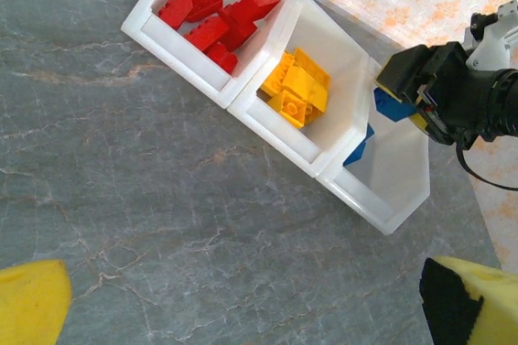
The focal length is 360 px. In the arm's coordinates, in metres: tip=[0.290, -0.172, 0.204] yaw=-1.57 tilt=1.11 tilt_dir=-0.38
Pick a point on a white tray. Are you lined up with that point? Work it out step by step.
White tray: at (178, 60)
Spot straight below the gripper: (65, 321)
Gap right in the picture ≈ 0.039 m
Gap up in the picture ≈ 0.215 m
Picture right, in the arm's axes = (cos(yaw), sin(yaw)) = (cos(-1.57), sin(-1.57)) = (0.001, -1.000)
Picture up, in the arm's axes = (-sin(yaw), cos(yaw)) = (1.000, 0.001)
Move = gap right * picture right + gap up * picture up = 0.039 * (0.001, -1.000) + 0.215 * (1.000, 0.001) = (0.215, -0.039) m
New position = tip + move = (0.290, -0.172) + (0.215, -0.039) = (0.505, -0.211) m
Length of the move = sqrt(0.215^2 + (-0.039)^2) = 0.219 m
Lined up (within 0.02 m)? 0.219 >= 0.02, so no
